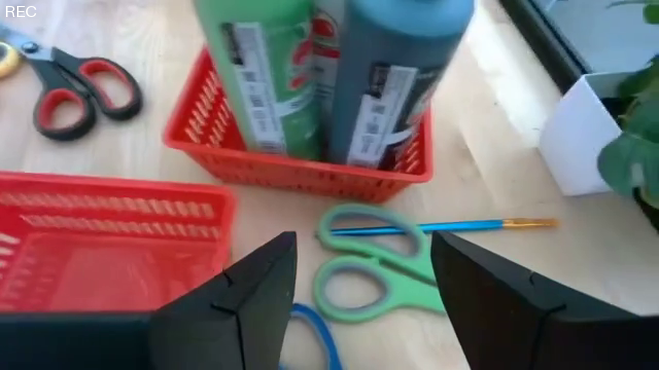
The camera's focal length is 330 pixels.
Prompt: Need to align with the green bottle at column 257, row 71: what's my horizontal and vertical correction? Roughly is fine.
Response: left: 0.04m, up: 0.05m

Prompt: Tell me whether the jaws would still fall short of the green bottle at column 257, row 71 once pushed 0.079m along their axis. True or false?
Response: false

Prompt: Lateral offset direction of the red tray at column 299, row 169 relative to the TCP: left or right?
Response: left

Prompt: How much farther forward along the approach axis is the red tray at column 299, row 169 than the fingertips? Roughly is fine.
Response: 0.09m

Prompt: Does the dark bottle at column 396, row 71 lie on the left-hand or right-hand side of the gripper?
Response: right

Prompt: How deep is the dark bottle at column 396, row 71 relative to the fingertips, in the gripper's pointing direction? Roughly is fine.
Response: 0.04m

